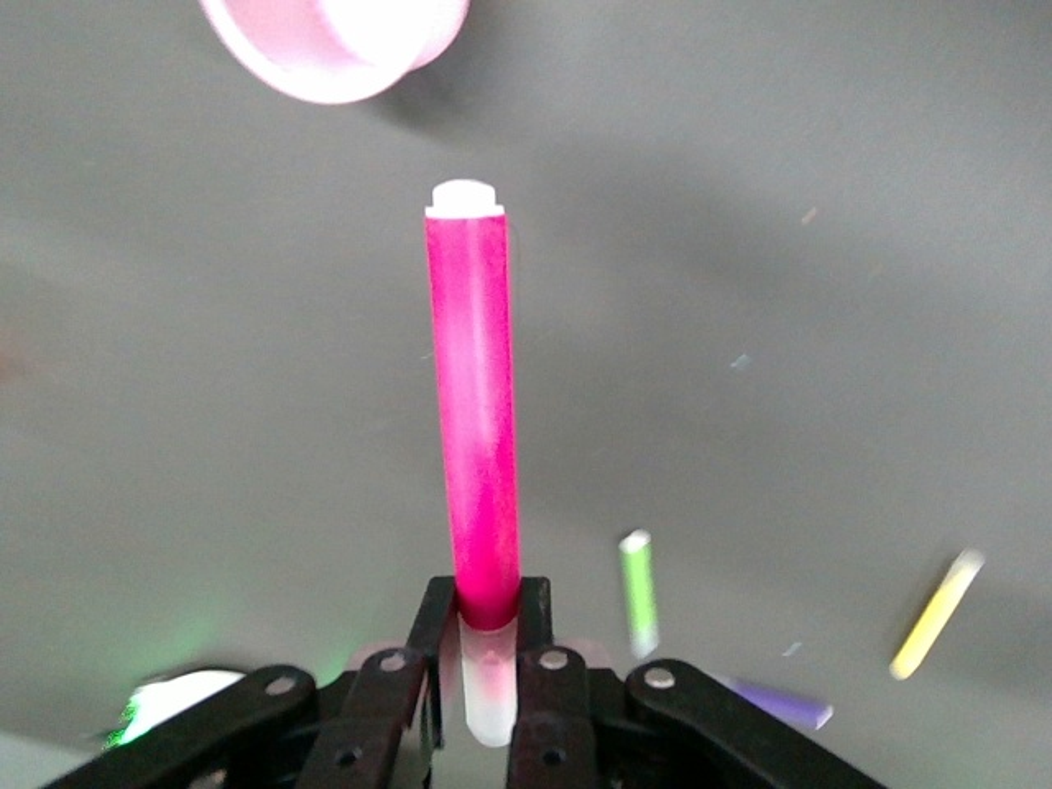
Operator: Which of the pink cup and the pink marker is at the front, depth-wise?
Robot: the pink marker
